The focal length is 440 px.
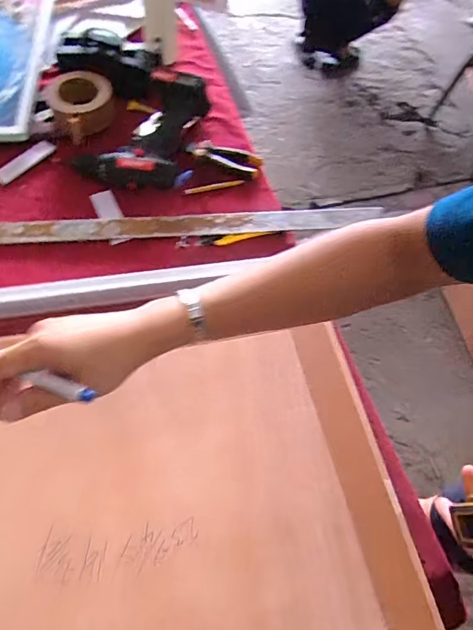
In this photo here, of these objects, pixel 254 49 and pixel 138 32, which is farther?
pixel 254 49

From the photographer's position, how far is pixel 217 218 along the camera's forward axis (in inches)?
27.58

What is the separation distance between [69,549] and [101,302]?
0.300 m

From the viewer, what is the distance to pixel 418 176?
1.914 m

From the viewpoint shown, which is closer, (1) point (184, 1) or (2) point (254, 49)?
(1) point (184, 1)

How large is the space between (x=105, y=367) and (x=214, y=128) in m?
0.615

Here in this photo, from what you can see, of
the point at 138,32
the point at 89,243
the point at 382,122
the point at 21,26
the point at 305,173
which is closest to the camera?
the point at 89,243

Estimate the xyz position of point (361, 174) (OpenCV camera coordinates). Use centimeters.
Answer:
(53.1, -61.3, 190.8)

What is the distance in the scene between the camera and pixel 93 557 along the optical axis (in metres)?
0.453

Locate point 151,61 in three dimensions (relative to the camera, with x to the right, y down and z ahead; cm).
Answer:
(-16.0, -47.8, 79.2)

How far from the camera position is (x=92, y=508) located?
0.472 m

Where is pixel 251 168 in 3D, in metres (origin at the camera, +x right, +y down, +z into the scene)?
(0.024, -0.260, 0.767)

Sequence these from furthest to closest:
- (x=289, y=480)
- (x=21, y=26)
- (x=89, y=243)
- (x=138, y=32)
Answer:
(x=138, y=32), (x=21, y=26), (x=89, y=243), (x=289, y=480)

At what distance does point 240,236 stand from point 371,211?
220 mm

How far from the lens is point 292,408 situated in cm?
56.8

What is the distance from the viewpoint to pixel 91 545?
0.457 metres

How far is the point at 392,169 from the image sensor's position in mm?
1926

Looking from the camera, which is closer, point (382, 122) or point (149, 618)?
point (149, 618)

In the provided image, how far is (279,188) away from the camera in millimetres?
1807

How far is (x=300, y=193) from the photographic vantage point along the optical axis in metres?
1.846

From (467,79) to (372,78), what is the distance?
16.82 inches

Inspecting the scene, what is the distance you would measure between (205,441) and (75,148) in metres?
0.528

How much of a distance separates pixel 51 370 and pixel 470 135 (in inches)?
90.63
